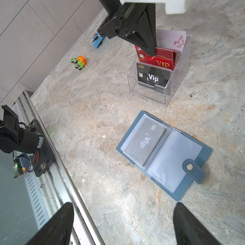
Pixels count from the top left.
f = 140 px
Still short of the red credit card at 157,59 after the jaws advance 42 cm straight ahead?
no
Robot, how far up or down in your own frame do you need to shift to line up with the red credit card at 157,59, in cm?
up: 7.7
Compared with the jaws, is the red credit card at 157,59 on the left or the right?
right
